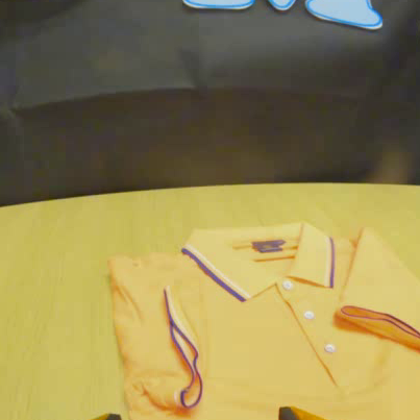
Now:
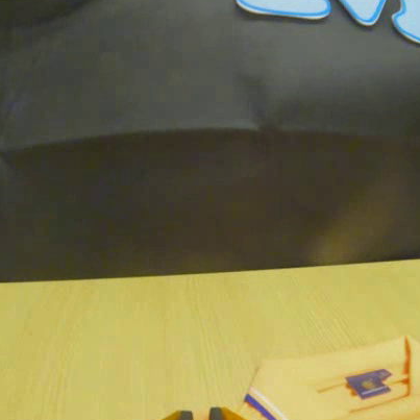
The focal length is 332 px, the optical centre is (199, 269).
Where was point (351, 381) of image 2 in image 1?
[256, 244]
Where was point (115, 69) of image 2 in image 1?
[96, 51]
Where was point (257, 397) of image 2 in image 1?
[190, 249]
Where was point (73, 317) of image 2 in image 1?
[69, 218]
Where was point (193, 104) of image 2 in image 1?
[151, 74]
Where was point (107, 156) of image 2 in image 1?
[92, 111]
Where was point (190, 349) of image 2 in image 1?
[148, 228]
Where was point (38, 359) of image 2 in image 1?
[46, 240]
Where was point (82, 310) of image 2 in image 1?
[75, 213]
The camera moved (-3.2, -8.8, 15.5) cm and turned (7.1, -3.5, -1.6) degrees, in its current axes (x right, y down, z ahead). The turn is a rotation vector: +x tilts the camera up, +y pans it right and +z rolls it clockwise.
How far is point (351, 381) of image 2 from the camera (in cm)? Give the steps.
Match in image 1: (256, 244)
Lens distortion: too large to triangulate
Depth by eye ≈ 23.6 cm
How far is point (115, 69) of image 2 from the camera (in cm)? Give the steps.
Match in image 1: (96, 51)
Lens distortion: too large to triangulate
Depth by eye ≈ 29.9 cm
